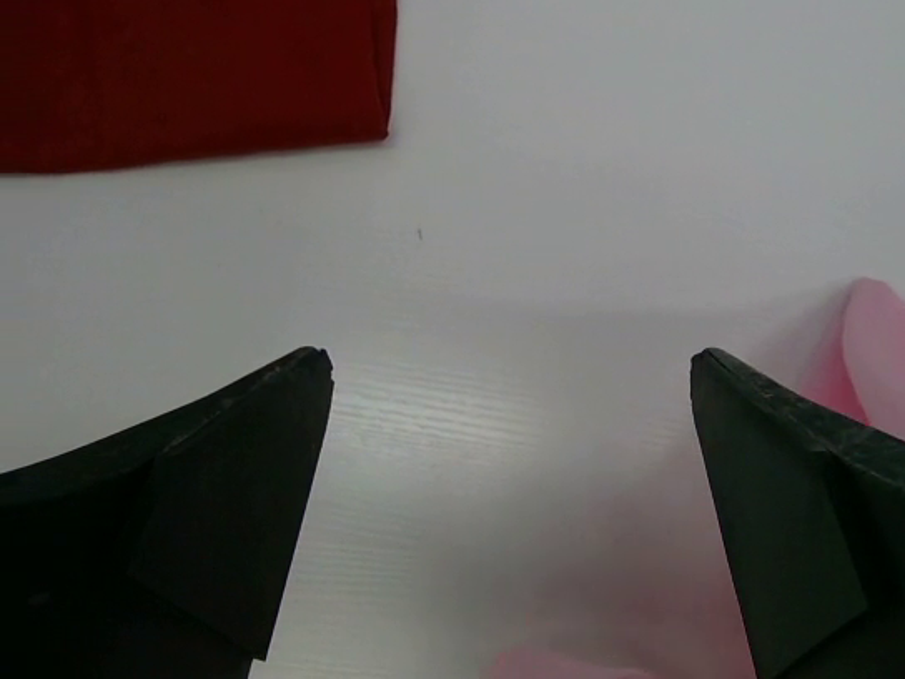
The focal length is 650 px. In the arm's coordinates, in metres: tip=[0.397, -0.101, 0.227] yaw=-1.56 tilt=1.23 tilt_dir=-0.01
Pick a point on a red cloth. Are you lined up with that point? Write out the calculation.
Red cloth: pixel (187, 20)
Spot straight below the gripper: (505, 450)
Offset right in the image ≈ -0.192 m
Offset up in the image ≈ 0.247 m
Image right, in the arm's axes = (cos(yaw), sin(yaw)) = (cos(-1.56), sin(-1.56)) = (0.011, -1.000)
Image up, in the arm's axes = (-sin(yaw), cos(yaw)) = (1.000, 0.011)
Move = offset right · image right + offset up · image up = -0.192 · (0.011, -1.000) + 0.247 · (1.000, 0.011) = (0.245, 0.195) m
Goal = tip + move = (0.397, -0.101) + (0.245, 0.195) = (0.642, 0.094) m
Length of the move = √(0.245² + 0.195²) = 0.313 m
Lined up (within 0.02 m)? 0.313 ≥ 0.02, so no
